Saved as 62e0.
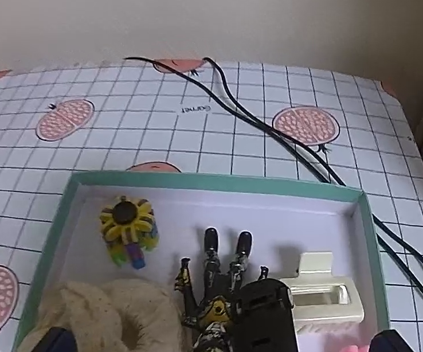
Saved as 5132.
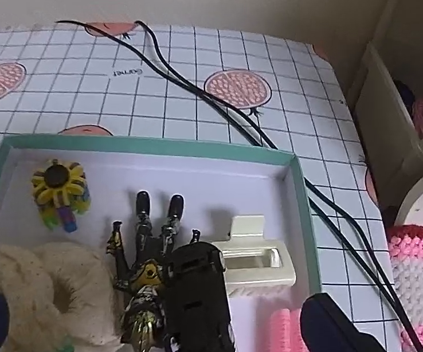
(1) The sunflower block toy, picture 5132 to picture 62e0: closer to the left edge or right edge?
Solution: right edge
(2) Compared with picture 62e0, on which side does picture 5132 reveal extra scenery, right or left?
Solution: right
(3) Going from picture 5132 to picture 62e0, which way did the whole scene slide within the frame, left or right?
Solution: right
